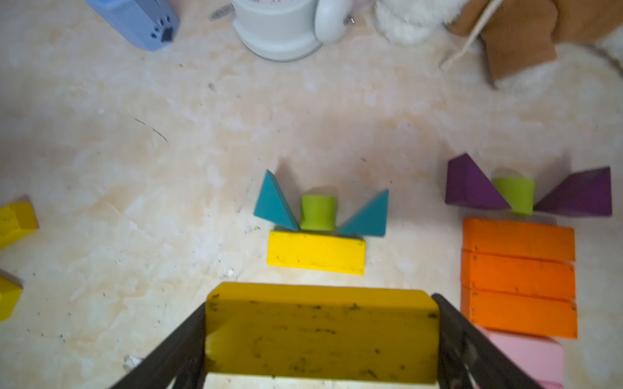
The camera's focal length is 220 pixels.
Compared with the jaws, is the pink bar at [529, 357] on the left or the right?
The side of the gripper that the pink bar at [529, 357] is on is the right.
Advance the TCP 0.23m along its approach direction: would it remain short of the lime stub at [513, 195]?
No
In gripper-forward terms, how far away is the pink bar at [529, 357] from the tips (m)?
The gripper's remaining advance to be level with the pink bar at [529, 357] is 0.045m.
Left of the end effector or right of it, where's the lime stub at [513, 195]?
Relative to my fingers, the lime stub at [513, 195] is on my right.
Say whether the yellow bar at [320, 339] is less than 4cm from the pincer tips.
Yes
